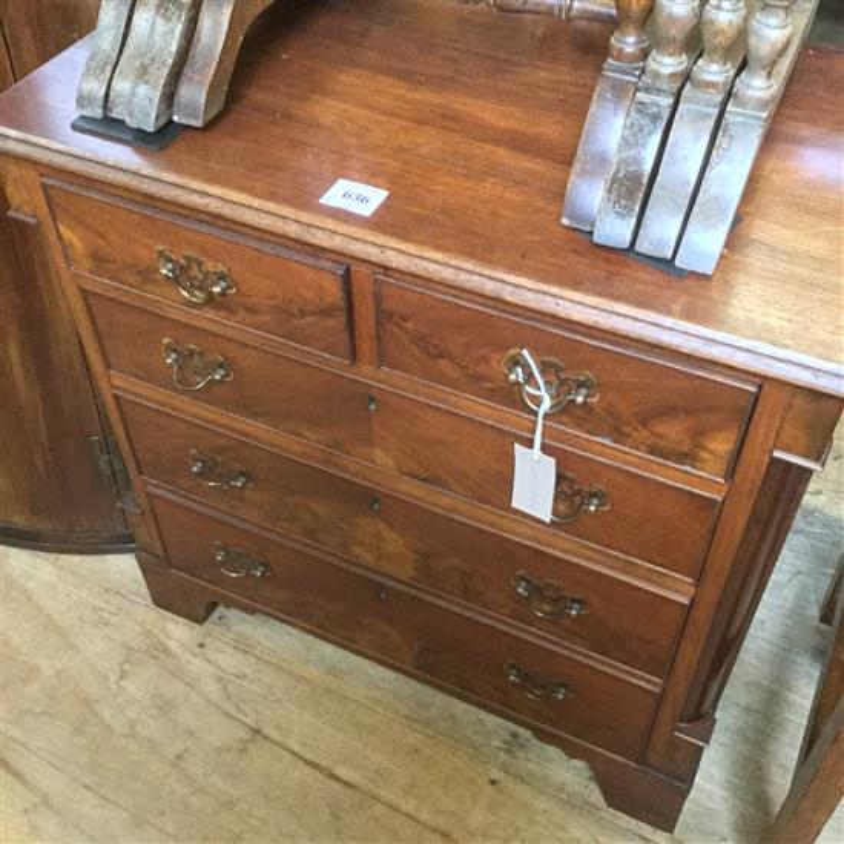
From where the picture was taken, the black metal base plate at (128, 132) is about 5.5 feet away.
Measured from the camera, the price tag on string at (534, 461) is 5.5 feet away.
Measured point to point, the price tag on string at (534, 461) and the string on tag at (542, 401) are 0.3 feet apart.
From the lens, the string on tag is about 5.3 feet away.
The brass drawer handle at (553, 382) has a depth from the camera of 5.2 feet.
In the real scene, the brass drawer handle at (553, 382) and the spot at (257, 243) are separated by 1.1 feet, point to point.
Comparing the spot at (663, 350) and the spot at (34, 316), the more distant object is the spot at (34, 316).
